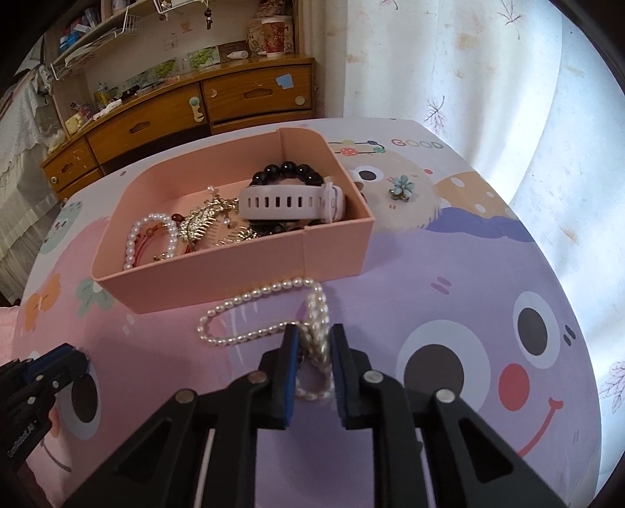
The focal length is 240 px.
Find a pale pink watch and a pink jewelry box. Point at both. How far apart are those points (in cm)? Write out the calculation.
Pale pink watch: at (259, 201), depth: about 10.8 cm
Pink jewelry box: at (322, 253), depth: about 12.8 cm
Gap in the image plane: about 3.8 cm
Depth gap = 12.8 - 10.8 = 2.0 cm
Distance = sqrt(gap in the image plane^2 + depth gap^2) = sqrt(3.8^2 + 2.0^2) = 4.3 cm
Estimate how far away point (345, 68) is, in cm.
32.7
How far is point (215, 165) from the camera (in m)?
0.19
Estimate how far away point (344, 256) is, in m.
0.13
